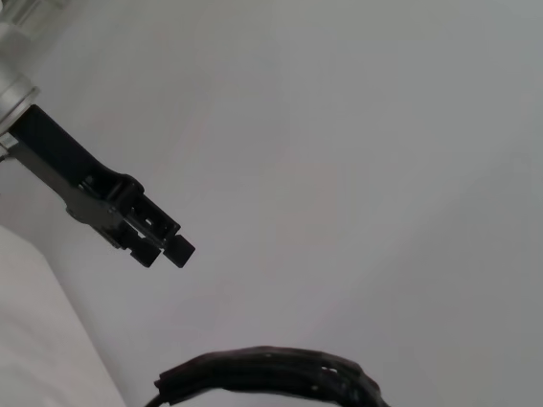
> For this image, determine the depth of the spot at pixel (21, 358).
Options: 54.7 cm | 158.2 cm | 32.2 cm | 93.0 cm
54.7 cm
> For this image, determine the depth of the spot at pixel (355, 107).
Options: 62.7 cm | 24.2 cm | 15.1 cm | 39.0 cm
62.7 cm
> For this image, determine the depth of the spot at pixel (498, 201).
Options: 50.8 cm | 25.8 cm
50.8 cm
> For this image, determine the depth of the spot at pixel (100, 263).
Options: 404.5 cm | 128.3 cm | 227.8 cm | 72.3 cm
72.3 cm
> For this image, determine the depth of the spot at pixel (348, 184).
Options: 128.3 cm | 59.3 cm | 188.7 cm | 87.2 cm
59.3 cm
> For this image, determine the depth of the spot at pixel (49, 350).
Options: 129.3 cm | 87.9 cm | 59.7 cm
59.7 cm
